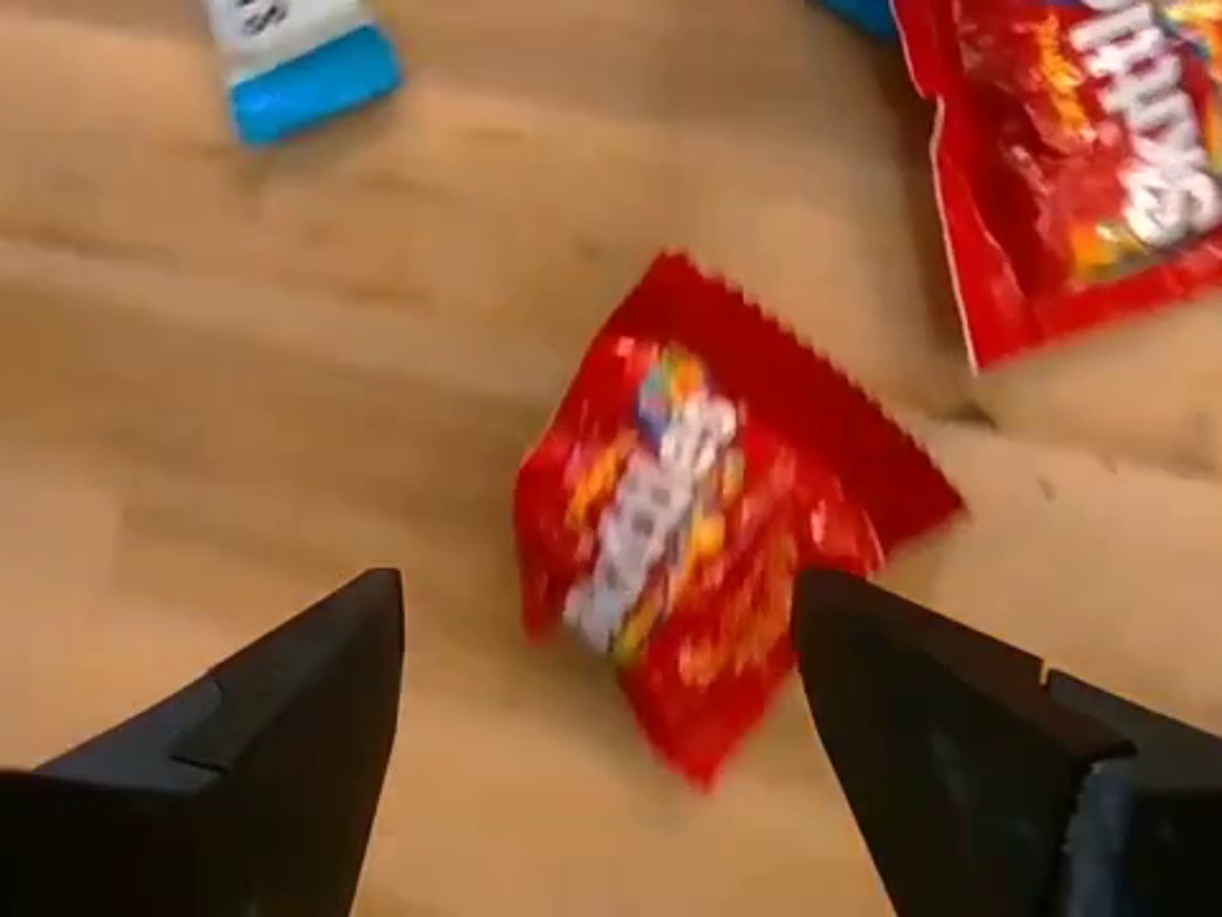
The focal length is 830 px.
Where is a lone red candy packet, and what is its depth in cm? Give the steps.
Location: (716, 551)
Endpoints: (579, 638), (829, 362)
Span in the image = sqrt((829 - 579)^2 + (638 - 362)^2) = 372 px
Real span ≈ 7.0 cm
Depth = focal length * real span / span in the image = 830 * 7.0 / 372 = 15.6 cm
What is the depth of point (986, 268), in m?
0.150
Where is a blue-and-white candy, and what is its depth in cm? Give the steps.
Location: (291, 62)
Endpoints: (228, 75), (387, 40)
Span in the image = sqrt((387 - 228)^2 + (75 - 40)^2) = 163 px
Real span ≈ 3.3 cm
Depth = focal length * real span / span in the image = 830 * 3.3 / 163 = 16.8 cm
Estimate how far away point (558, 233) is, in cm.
16.6
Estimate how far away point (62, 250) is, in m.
0.179
